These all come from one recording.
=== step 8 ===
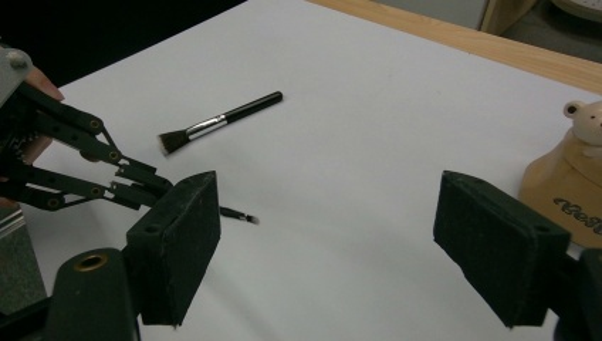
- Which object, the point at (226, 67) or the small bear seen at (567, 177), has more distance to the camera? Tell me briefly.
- I think the point at (226, 67).
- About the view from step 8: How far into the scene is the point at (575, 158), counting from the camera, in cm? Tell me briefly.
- Somewhere near 18.8 centimeters.
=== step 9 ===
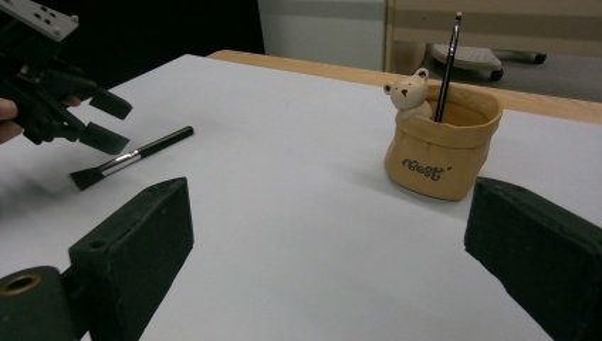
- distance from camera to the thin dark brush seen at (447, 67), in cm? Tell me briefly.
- Depth: 26.2 centimeters.
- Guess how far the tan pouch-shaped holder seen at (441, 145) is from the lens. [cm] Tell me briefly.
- 23.3 centimeters from the camera.
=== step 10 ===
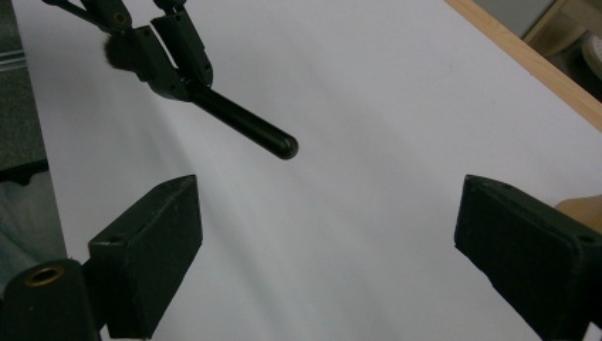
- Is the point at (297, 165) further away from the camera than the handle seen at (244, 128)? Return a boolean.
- true
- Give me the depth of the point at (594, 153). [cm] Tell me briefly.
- 31.8 centimeters, roughly.
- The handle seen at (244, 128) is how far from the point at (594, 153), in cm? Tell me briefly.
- ~37.2 centimeters
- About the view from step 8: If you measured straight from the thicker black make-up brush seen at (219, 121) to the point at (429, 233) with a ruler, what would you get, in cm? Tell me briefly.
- Approximately 24.4 centimeters.
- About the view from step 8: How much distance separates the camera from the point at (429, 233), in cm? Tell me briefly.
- 23.8 centimeters.
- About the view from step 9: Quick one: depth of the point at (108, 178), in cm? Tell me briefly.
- Roughly 35.4 centimeters from the viewpoint.
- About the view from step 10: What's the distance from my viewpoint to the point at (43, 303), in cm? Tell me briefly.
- It's about 5.1 centimeters away.
